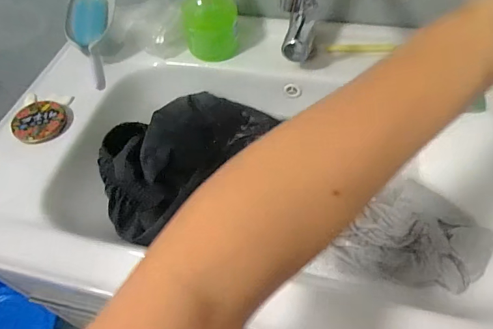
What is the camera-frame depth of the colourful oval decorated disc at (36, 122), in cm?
52.8
